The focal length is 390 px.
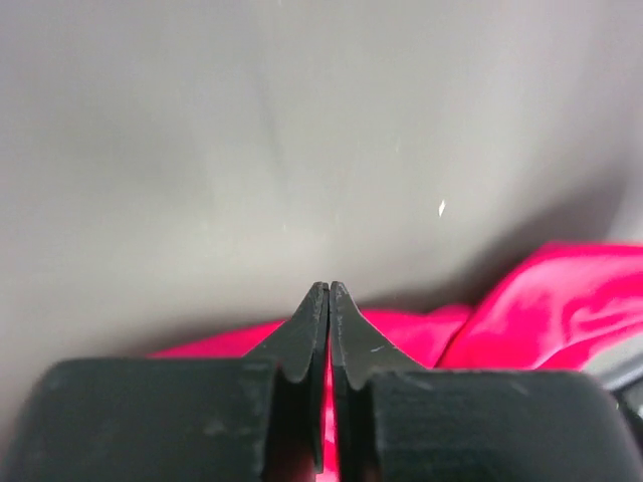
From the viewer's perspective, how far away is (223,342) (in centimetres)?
23.0

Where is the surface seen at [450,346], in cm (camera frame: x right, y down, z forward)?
(8.4, 7.1, 26.5)

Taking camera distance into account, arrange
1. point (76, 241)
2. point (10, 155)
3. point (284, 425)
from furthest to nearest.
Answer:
1. point (76, 241)
2. point (10, 155)
3. point (284, 425)

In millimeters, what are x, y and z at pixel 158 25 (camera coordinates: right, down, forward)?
(-67, -86, 155)

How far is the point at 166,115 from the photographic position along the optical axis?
0.171 m

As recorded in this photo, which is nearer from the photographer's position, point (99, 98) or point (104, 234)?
point (99, 98)

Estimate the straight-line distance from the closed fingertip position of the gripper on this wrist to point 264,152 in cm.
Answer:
8.4

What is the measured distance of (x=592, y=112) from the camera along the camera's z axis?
0.875ft

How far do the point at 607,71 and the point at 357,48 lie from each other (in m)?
0.183

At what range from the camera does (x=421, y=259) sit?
270 mm

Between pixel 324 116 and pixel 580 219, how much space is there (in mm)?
244

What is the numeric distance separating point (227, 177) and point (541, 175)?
0.715ft

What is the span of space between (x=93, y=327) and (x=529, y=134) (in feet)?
0.931

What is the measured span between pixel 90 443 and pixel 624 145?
1.220ft

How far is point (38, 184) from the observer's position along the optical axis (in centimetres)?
16.4

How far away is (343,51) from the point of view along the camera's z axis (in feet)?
0.610

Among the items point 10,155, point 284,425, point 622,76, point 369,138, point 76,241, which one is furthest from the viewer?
point 622,76

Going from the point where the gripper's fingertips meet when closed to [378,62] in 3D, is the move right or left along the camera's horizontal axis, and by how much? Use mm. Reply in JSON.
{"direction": "right", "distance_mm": 25}

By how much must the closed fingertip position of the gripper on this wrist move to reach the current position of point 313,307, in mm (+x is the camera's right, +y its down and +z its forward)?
(-5, 0, -34)

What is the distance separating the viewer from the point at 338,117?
0.657ft

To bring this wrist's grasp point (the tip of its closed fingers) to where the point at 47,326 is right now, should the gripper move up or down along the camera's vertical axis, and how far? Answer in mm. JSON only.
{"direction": "down", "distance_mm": 24}

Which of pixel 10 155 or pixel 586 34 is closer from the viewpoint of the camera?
pixel 10 155

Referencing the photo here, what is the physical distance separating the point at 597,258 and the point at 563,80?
0.123m

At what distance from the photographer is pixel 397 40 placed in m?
0.193

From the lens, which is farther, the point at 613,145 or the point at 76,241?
the point at 613,145

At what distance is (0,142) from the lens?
153mm

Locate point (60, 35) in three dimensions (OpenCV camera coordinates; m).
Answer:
(-0.099, -0.077, 0.145)
